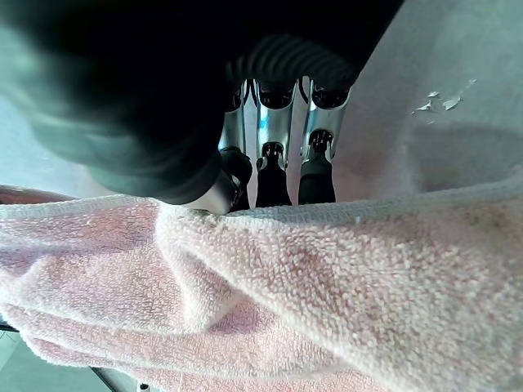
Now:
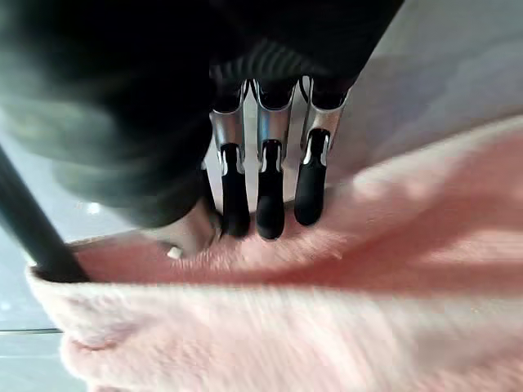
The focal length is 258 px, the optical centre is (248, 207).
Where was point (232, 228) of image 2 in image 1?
moved
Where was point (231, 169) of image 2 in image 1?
moved
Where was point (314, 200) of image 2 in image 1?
moved
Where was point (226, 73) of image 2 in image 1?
on the gripper
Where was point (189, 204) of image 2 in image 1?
on the gripper
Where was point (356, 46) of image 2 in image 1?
on the gripper
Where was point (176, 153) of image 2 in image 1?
on the gripper
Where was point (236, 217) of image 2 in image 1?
moved
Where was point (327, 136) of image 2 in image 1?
on the gripper
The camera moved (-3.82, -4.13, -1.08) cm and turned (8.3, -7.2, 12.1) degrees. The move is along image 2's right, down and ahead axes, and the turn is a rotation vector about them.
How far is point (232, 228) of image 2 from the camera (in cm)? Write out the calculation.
Same point in image 1: it moved, so can't triangulate
Depth by eye ≈ 12.1 cm
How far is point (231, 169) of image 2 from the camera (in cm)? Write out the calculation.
Same point in image 1: it moved, so can't triangulate
Depth by eye ≈ 12.7 cm
